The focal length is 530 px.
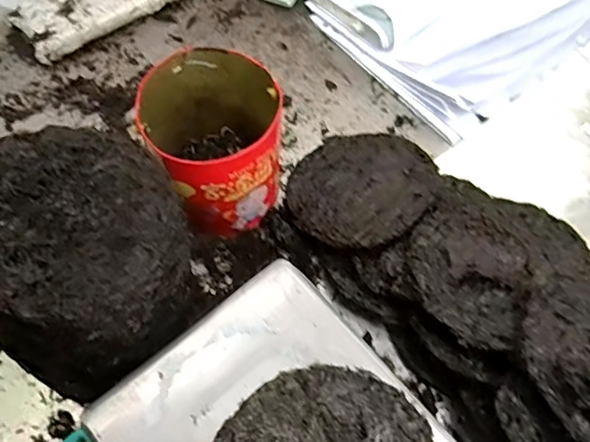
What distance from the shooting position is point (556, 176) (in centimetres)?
81.5

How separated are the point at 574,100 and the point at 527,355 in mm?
531

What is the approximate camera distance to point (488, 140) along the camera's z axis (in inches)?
31.87

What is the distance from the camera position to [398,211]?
0.666 meters

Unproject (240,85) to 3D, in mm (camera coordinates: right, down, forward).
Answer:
(-71, -177, 693)

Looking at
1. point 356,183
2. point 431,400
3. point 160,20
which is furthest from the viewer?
point 160,20

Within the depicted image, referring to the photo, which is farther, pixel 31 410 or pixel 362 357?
pixel 31 410

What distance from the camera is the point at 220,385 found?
0.465 meters

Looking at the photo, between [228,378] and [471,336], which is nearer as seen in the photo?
[228,378]

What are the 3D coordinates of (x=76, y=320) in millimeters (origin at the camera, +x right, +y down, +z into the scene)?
(-179, 82, 431)

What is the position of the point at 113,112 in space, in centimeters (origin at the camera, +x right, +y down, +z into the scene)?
(-27.5, -16.4, 79.8)

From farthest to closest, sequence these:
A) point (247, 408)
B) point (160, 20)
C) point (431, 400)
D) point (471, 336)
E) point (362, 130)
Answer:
point (160, 20)
point (362, 130)
point (431, 400)
point (471, 336)
point (247, 408)

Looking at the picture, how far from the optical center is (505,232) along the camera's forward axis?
615 millimetres

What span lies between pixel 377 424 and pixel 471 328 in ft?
0.594

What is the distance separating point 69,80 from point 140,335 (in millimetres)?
508

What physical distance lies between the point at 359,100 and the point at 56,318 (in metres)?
0.576

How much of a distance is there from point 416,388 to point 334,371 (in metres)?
0.218

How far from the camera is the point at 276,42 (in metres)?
0.894

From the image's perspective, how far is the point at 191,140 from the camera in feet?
2.478

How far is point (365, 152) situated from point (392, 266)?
0.615ft

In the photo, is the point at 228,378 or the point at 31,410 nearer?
the point at 228,378

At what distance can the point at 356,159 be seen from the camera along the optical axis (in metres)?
0.738

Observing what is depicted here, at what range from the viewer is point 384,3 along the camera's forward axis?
2.913ft
